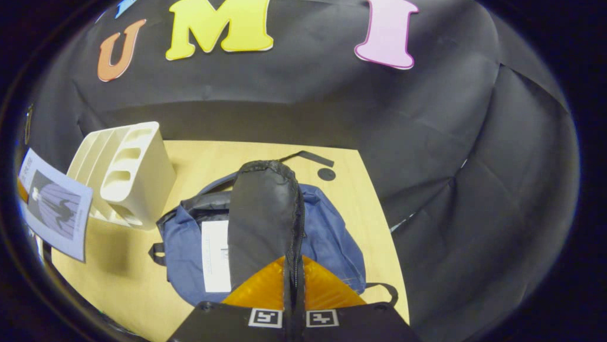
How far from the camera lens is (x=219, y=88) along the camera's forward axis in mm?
517

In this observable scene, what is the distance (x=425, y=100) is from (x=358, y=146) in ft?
1.037

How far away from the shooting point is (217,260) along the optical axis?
0.314m

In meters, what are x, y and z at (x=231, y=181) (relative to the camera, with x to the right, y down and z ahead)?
(-0.202, 0.030, 0.523)

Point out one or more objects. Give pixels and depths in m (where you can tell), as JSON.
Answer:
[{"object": "desk", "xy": [112, 279]}, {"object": "bookshelf", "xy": [125, 173], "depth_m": 0.311}, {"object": "schoolbag", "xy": [331, 238], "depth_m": 0.376}]

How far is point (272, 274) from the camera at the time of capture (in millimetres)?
104

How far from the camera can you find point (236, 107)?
0.568m

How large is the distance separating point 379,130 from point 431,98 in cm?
23.4

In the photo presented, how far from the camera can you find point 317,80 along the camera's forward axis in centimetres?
50.2

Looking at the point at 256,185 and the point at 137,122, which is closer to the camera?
the point at 256,185

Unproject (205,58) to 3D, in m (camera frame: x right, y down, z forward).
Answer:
(-0.283, -0.400, 0.443)

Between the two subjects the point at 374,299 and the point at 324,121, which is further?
the point at 324,121

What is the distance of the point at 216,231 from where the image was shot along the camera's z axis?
0.365 meters

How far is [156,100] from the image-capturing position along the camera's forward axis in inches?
19.94

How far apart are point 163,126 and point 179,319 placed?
726 mm

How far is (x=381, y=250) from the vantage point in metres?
0.410

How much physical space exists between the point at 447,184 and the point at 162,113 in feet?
3.874
